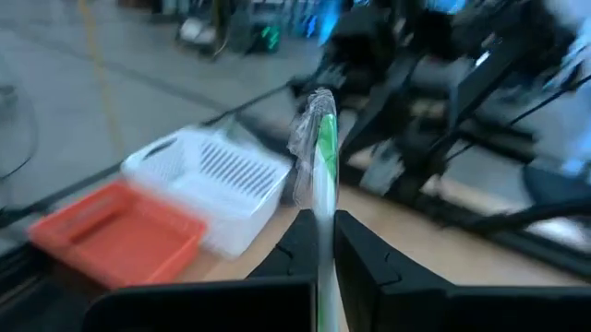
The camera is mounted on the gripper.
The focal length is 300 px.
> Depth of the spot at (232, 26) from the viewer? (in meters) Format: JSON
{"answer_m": 4.528}
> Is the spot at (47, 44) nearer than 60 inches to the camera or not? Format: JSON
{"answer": false}
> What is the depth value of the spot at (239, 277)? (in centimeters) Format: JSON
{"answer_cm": 37.4}
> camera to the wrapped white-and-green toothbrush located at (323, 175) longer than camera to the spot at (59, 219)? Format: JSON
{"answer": false}
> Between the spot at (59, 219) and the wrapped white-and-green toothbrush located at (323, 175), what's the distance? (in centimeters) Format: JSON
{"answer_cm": 36.6}
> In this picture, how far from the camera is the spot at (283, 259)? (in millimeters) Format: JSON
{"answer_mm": 69}
